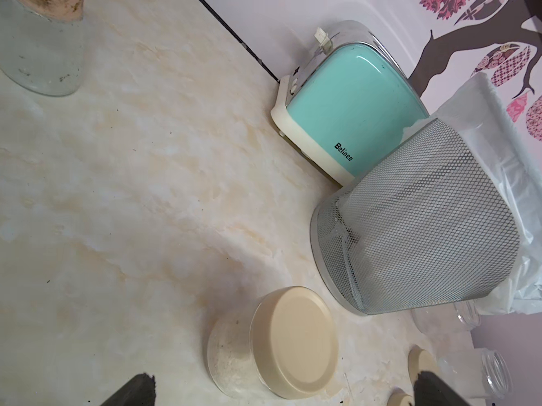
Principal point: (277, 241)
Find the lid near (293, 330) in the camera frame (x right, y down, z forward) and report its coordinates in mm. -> [9, 70, 214]
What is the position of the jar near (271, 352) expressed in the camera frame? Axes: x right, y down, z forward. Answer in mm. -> [-7, 79, 196]
